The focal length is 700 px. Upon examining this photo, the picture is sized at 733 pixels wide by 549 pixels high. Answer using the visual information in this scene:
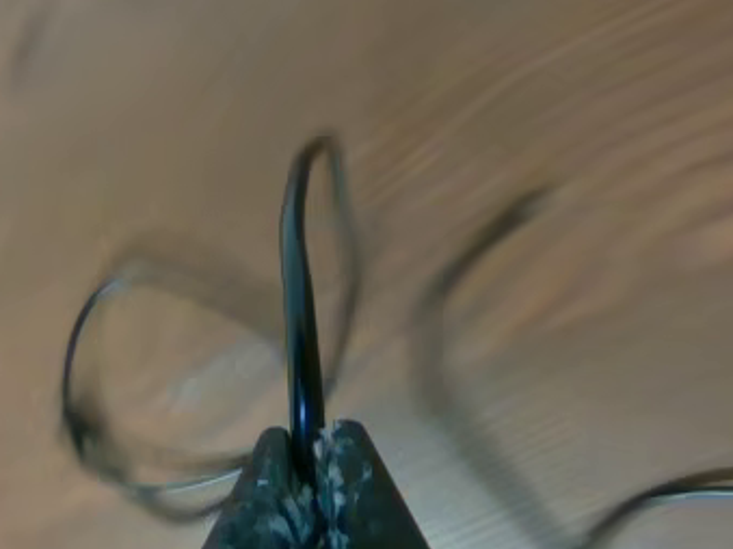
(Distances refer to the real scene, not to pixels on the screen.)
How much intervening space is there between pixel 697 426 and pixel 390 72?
225mm

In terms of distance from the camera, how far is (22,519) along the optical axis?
395 millimetres

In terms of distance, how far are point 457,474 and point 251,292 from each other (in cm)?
13.9

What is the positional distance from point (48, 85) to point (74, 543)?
26.6 cm

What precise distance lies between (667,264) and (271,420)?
8.24 inches

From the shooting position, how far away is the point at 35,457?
39.4 cm

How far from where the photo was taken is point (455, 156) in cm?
35.9

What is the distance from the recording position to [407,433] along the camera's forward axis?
1.183 feet

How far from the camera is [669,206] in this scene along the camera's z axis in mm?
343

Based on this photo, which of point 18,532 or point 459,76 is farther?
point 18,532

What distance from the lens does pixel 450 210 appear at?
35.9cm

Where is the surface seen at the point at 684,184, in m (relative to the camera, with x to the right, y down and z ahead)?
(0.148, -0.042, 0.342)

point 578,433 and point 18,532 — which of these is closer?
point 578,433

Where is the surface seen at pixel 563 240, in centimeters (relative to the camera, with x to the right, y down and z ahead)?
(9.4, -1.7, 35.0)

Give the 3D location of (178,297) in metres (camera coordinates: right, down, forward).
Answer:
(-0.104, 0.012, 0.381)

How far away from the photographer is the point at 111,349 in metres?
0.387

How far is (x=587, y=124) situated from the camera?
13.75 inches

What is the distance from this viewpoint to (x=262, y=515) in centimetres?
7.0

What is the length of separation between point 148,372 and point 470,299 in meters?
0.179

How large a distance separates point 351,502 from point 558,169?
0.996ft

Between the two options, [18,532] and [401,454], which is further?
[18,532]
